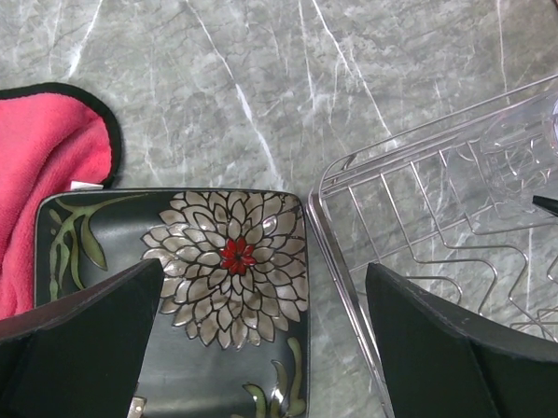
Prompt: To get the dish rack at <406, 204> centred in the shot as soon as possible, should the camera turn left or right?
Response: right

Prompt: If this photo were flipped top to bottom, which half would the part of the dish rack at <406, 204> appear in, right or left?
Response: right

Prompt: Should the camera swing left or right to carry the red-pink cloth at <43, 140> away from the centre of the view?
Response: right

